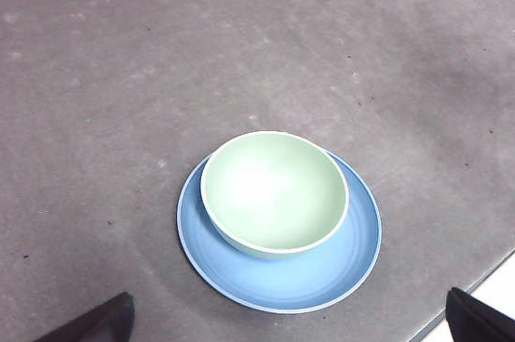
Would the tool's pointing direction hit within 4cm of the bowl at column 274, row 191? no
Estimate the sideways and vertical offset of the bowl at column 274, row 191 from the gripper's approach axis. left 2.0cm; down 7.6cm
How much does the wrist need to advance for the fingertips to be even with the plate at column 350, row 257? 26.5cm
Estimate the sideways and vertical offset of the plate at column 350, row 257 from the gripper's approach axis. right 5.6cm; down 12.7cm
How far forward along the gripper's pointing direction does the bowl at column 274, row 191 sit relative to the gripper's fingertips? 31.8cm
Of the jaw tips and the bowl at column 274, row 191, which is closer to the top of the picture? the bowl at column 274, row 191
